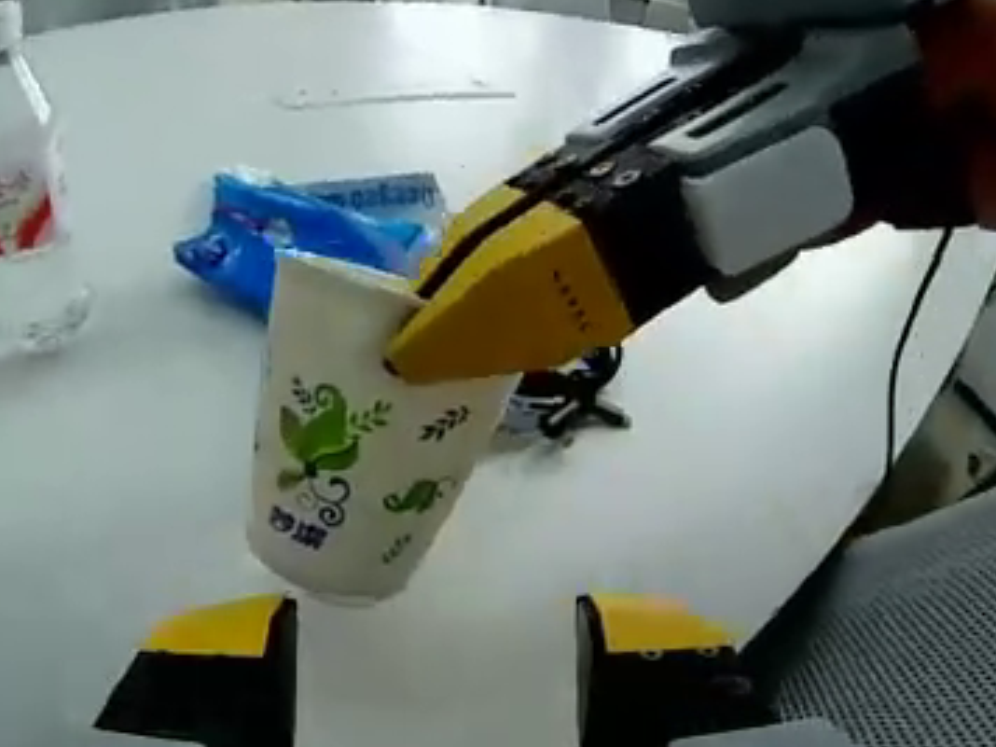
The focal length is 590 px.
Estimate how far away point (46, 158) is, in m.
0.207
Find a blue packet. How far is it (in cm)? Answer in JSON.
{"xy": [323, 216], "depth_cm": 31.4}
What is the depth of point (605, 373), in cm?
28.8
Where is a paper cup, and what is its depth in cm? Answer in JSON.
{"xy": [362, 435], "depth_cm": 13.5}
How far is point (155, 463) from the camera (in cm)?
22.7
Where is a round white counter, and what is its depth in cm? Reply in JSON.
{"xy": [29, 541], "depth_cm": 18.5}
